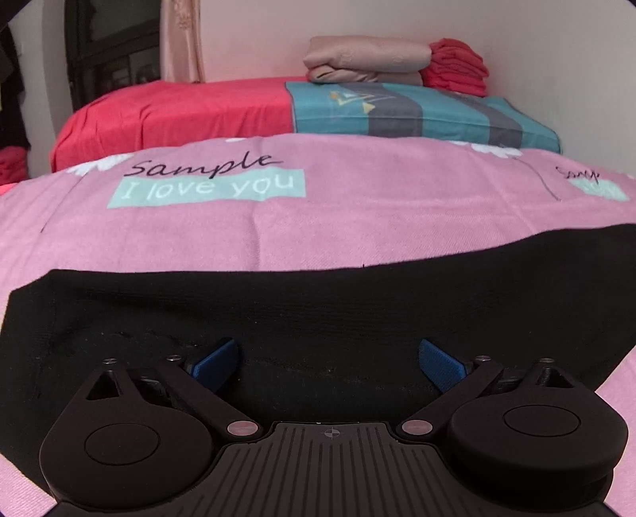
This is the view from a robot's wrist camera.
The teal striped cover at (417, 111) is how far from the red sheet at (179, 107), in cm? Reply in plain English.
distance from the red sheet at (179, 107) to the teal striped cover at (417, 111) is roughly 68 centimeters
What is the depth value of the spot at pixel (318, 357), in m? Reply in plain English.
The estimated depth of the spot at pixel (318, 357) from the camera is 0.13 meters.
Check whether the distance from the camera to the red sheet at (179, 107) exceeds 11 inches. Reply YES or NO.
YES
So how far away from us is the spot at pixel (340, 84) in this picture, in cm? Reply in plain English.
The z-distance from the camera to the spot at pixel (340, 84) is 88 centimeters.
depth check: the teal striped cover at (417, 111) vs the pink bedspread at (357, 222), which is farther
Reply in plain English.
Of the teal striped cover at (417, 111) and the pink bedspread at (357, 222), the more remote from the camera is the teal striped cover.
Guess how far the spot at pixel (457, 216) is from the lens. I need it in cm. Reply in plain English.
The camera sees the spot at pixel (457, 216) at a depth of 25 centimeters.
